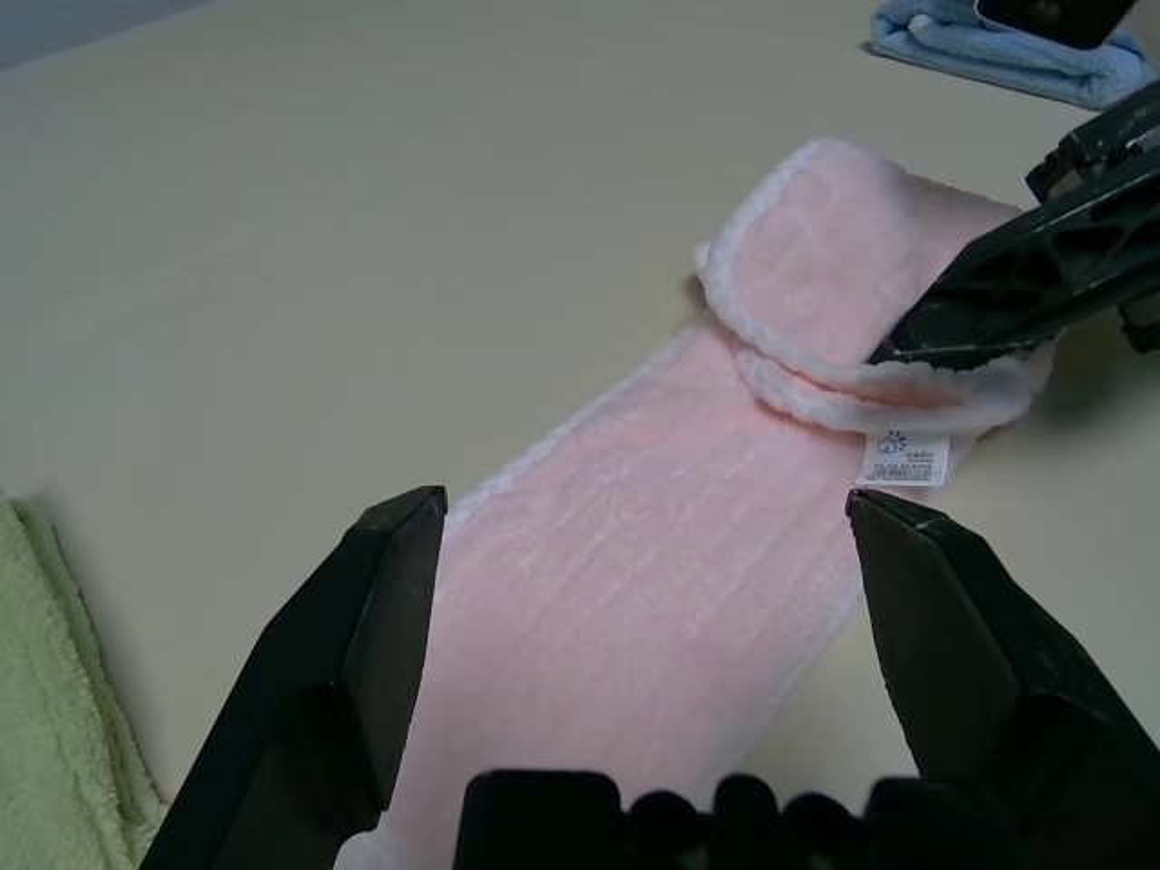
Prompt: how wide would u say the small white tag is
(a) 1.4 cm (b) 0.7 cm (c) 2.7 cm
Response: (c) 2.7 cm

Prompt: Report the depth value at the small white tag.
(a) 23.3 cm (b) 16.4 cm (c) 33.2 cm
Response: (a) 23.3 cm

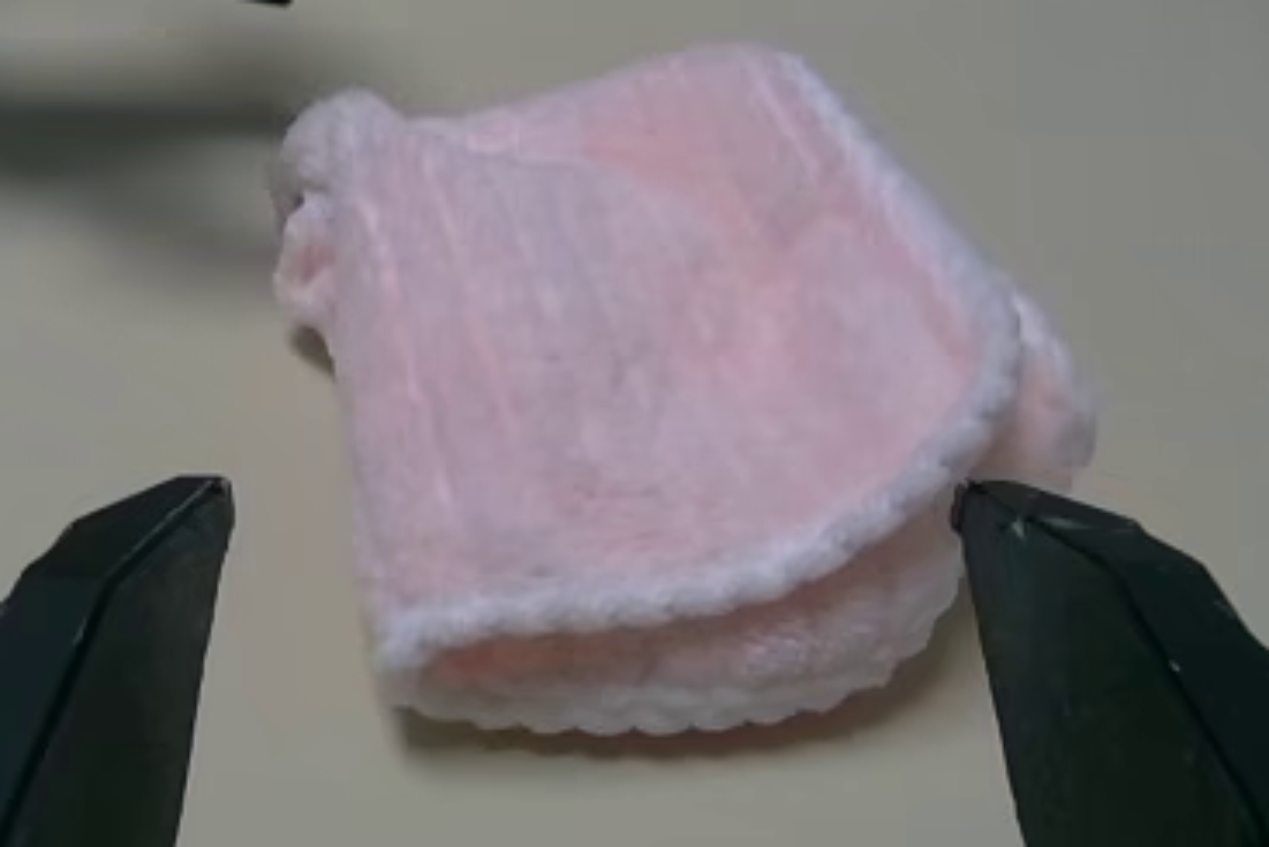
Prompt: how wide would u say the towel is
(a) 7.8 cm (b) 13.3 cm
Response: (b) 13.3 cm

Prompt: Report the depth value at the towel.
(a) 48.7 cm (b) 96.5 cm (c) 24.6 cm
Response: (c) 24.6 cm

